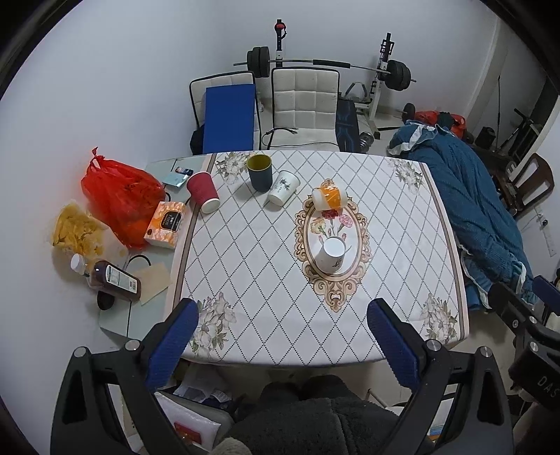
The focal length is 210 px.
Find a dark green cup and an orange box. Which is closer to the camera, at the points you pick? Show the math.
Dark green cup: pixel (259, 165), depth: about 61.9 cm
Orange box: pixel (162, 232), depth: about 55.1 cm
Depths: 55.1 < 61.9
Closer to the camera: orange box
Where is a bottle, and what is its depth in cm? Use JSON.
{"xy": [107, 278], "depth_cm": 38.8}
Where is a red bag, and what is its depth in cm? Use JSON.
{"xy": [123, 195], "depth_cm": 50.0}
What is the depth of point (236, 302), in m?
0.52
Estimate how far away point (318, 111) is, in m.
1.18
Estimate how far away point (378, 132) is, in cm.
187.5
